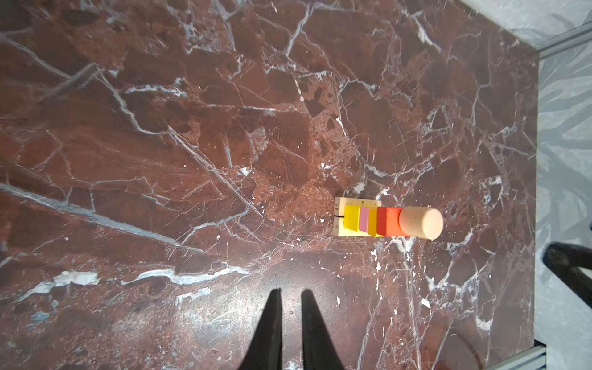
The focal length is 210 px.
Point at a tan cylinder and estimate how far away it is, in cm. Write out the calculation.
Location: (420, 220)
Opposite edges: (418, 236), (424, 207)
Size in pixels = sqrt((424 - 418)^2 + (236 - 207)^2) = 30 px
Real size ≈ 2.8 cm
Distance from the camera = focal length * real size / size in pixels = 210 * 2.8 / 30 = 19.6 cm
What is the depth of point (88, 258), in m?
0.20
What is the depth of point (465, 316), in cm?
41.7
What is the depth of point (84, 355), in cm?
19.7
